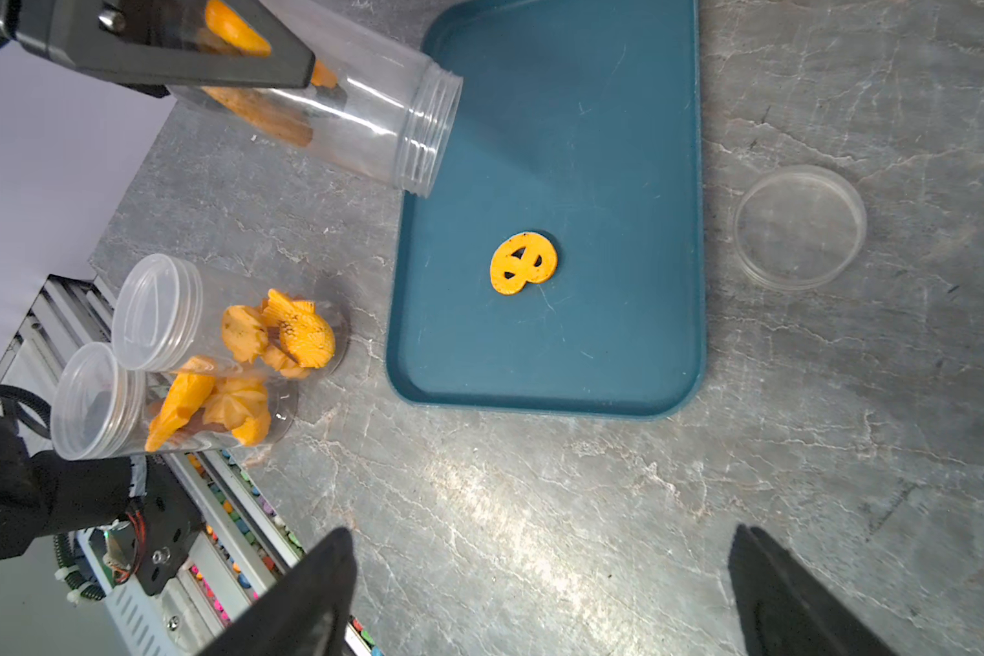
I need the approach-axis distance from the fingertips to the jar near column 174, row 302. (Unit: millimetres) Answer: I'd say 155 millimetres.
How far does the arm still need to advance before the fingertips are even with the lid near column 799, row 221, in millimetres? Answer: Estimated 184 millimetres.
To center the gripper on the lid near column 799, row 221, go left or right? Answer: From what I can see, right.
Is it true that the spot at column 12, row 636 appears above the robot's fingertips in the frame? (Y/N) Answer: N.
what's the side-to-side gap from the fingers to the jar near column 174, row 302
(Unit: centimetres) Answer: 20.8 centimetres left, roughly.
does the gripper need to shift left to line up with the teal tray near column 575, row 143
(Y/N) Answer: N
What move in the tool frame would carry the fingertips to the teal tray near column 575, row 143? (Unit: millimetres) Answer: You'd move 21 millimetres right, 48 millimetres up and 264 millimetres forward.
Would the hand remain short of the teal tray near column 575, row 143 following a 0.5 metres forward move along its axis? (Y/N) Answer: N
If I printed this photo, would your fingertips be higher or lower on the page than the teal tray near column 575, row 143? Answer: In the photo, the fingertips appear lower than the teal tray near column 575, row 143.
